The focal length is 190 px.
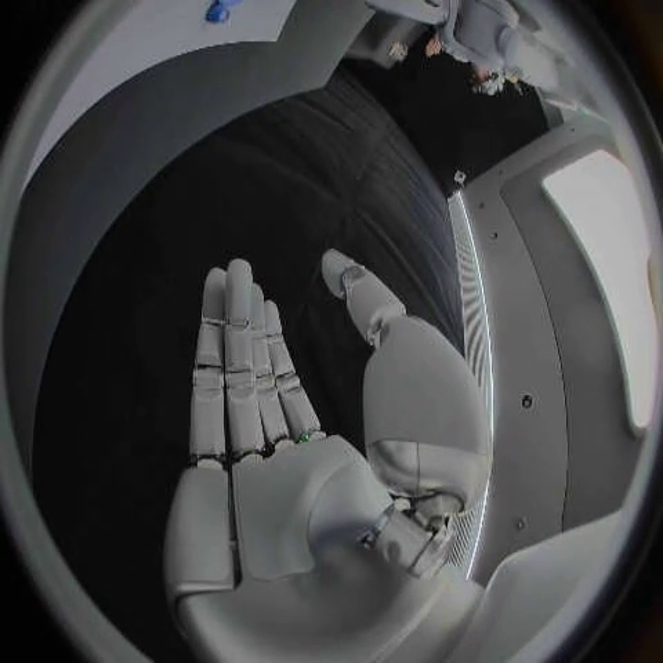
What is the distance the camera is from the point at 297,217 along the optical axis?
0.69 meters

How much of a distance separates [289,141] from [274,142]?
9.9 cm

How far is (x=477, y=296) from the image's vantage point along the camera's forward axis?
190.0 centimetres

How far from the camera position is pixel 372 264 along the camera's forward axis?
934 mm

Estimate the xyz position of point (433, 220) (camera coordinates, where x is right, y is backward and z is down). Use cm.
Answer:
(118.2, -173.5, -98.7)

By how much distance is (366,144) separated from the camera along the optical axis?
3.909 ft

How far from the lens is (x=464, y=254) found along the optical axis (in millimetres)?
2061

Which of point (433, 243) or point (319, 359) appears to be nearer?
point (319, 359)

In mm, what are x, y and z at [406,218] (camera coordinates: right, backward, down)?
(644, -1317, -724)

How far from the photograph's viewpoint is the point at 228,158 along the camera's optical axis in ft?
1.79

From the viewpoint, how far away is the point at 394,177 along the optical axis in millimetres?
1348

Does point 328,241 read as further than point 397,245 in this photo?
No

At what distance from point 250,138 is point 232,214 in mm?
382

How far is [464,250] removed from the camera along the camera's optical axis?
2.09 m

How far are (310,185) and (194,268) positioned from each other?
60.4 cm

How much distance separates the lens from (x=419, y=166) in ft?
6.21

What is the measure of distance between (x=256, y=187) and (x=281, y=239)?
0.679 ft

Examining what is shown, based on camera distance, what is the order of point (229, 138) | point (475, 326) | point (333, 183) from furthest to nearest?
point (475, 326)
point (333, 183)
point (229, 138)

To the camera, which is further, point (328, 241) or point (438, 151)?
point (438, 151)

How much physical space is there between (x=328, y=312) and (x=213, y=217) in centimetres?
48.4

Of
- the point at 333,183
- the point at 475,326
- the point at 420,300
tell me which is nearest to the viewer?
the point at 333,183

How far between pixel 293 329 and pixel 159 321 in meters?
0.39

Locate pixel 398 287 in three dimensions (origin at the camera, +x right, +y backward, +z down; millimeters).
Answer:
(429, -1054, -206)
